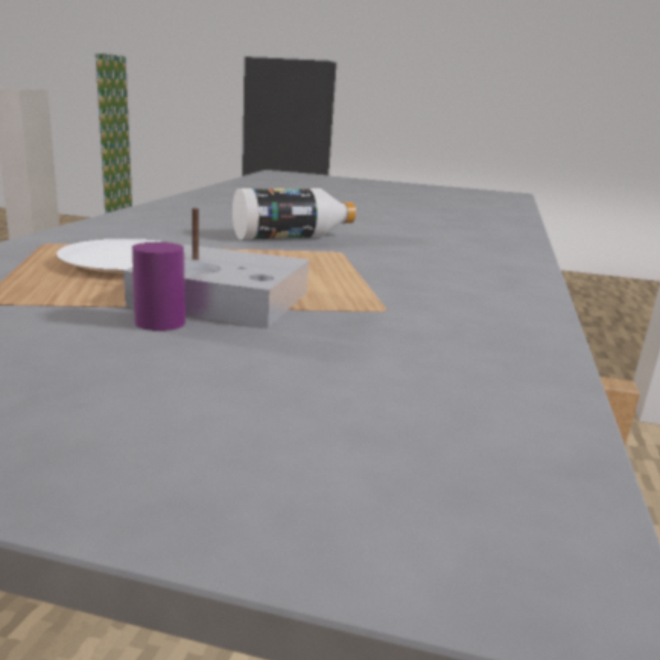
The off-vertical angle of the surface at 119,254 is 88°.
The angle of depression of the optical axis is 19°.
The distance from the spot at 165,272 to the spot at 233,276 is 7.7 cm.
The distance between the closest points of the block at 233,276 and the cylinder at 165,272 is 0.4 cm.
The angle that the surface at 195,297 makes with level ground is 90°.
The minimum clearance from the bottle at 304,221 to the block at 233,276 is 19.1 cm.
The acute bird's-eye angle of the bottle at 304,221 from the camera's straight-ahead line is 64°.
